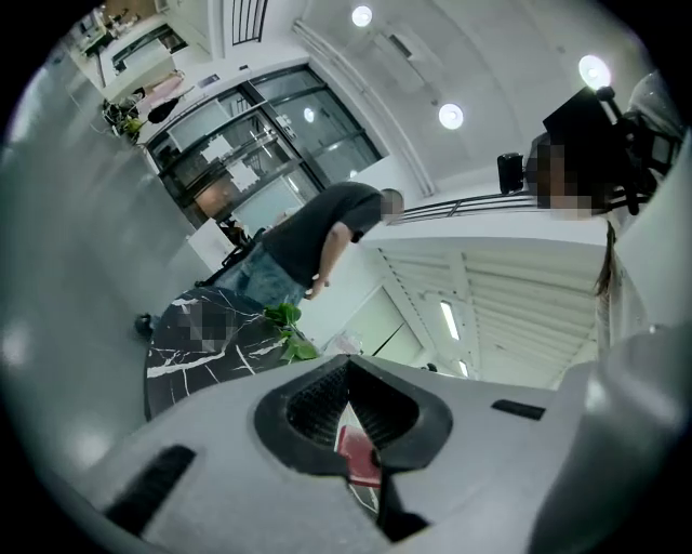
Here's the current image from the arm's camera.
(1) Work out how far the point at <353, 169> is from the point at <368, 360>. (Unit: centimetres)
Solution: 424.8 centimetres.
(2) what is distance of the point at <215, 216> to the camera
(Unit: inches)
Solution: 99.1 inches.
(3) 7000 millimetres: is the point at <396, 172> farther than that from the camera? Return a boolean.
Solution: False
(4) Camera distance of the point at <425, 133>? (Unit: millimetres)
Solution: 2766 millimetres.
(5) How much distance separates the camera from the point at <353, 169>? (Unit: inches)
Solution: 136.4 inches.
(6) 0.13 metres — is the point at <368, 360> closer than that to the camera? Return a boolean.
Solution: True
